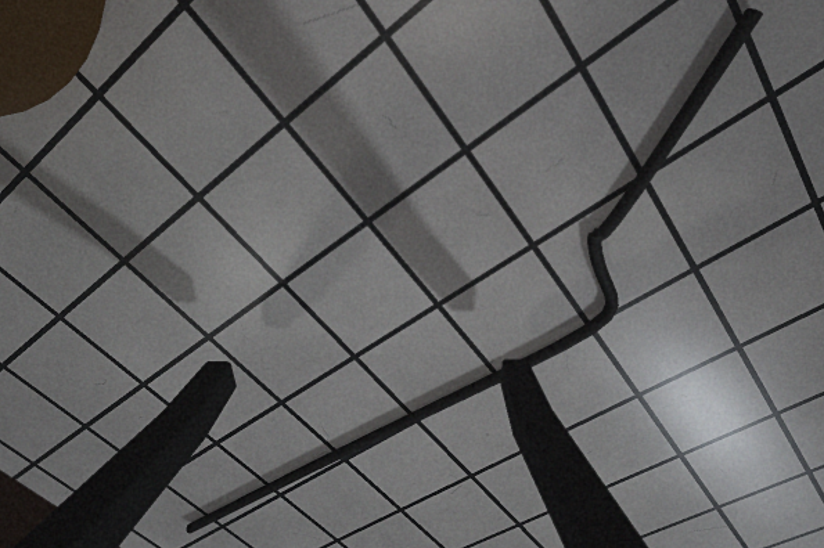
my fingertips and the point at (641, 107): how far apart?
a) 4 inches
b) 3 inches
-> a
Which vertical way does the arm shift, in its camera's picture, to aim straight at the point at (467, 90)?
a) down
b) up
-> b
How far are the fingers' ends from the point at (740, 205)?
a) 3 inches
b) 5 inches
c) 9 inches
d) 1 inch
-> b
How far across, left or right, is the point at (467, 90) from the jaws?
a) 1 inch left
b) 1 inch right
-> b
